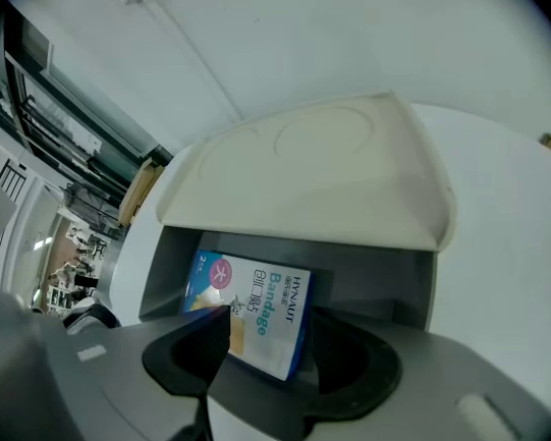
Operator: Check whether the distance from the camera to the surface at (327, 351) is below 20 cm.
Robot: yes
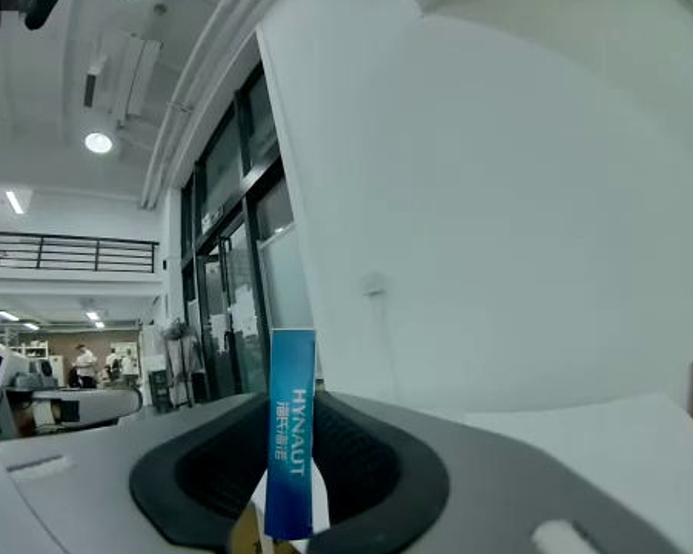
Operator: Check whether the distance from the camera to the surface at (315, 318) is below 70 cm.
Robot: no
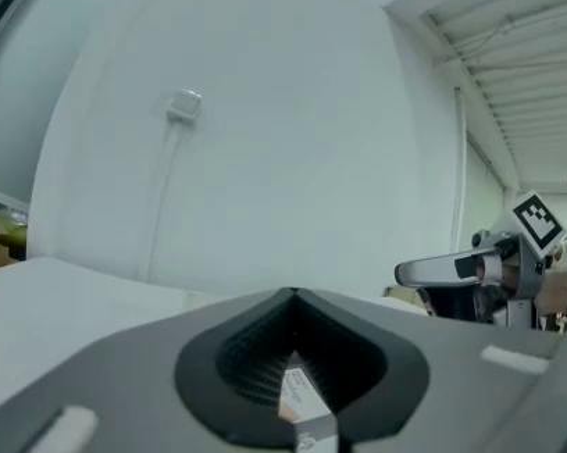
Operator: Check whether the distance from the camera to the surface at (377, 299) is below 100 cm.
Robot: yes
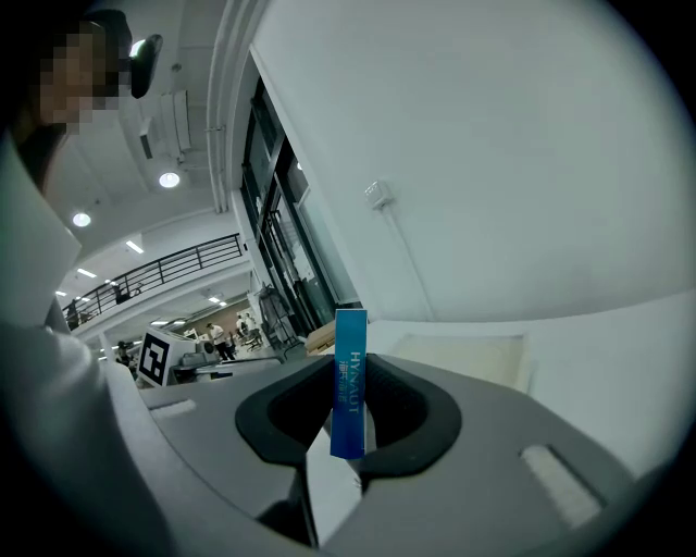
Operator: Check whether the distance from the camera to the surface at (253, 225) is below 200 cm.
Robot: no
